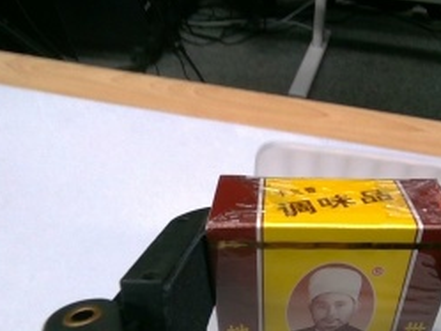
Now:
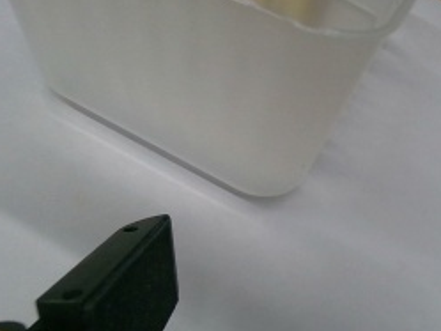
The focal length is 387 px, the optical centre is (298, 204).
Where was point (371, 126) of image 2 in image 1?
out of view
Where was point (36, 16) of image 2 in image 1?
out of view
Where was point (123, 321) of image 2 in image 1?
on the gripper
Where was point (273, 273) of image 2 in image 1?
out of view
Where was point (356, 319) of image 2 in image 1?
out of view
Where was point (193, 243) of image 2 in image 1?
out of view
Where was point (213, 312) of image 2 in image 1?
out of view
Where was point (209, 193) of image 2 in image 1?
out of view
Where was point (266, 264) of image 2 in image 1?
out of view
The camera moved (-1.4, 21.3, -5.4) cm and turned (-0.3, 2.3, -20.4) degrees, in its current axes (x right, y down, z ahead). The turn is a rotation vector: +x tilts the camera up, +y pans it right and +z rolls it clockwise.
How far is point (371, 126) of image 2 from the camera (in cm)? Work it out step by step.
Same point in image 1: out of view, so can't triangulate
Depth by eye ≈ 23.4 cm
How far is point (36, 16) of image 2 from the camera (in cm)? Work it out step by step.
Same point in image 1: out of view, so can't triangulate
Depth by eye ≈ 13.6 cm
